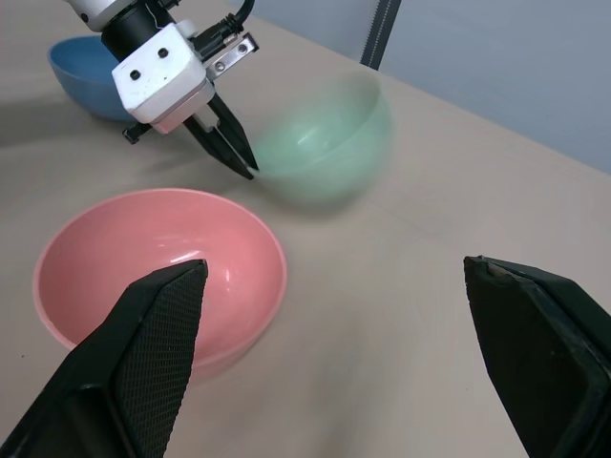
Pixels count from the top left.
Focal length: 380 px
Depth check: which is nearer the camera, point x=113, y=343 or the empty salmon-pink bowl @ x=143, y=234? point x=113, y=343
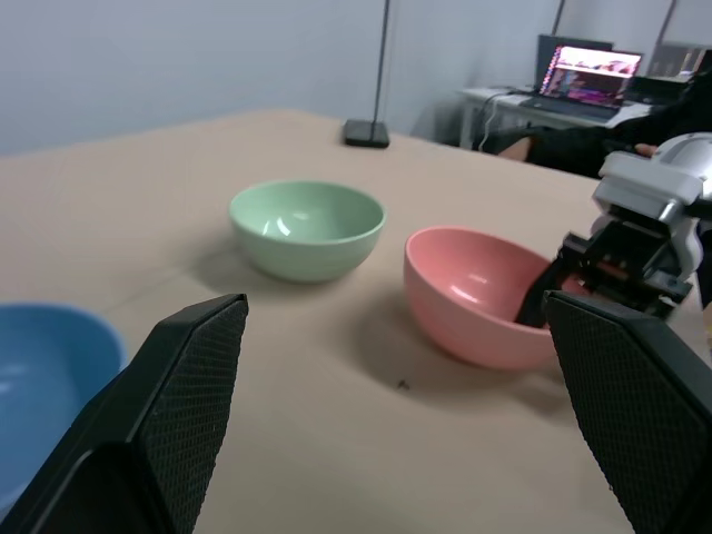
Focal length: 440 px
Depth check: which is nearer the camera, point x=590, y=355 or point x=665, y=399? point x=665, y=399
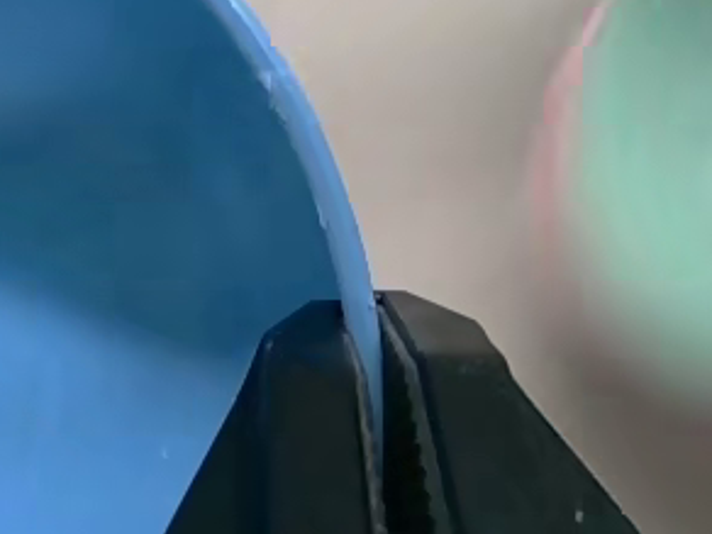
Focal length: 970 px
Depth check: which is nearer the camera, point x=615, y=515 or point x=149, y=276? point x=615, y=515
